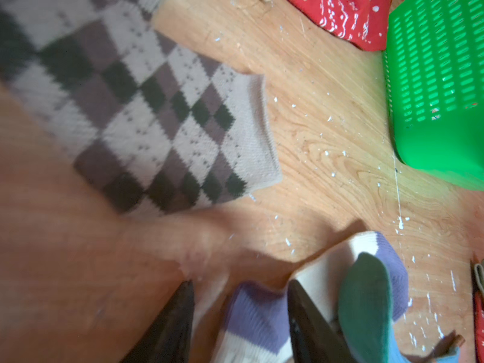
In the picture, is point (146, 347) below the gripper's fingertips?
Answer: yes
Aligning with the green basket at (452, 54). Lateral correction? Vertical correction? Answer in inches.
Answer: 8.1in to the right, 3.8in up
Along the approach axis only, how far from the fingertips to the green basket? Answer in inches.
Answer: 6.2in
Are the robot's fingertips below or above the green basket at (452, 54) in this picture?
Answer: below
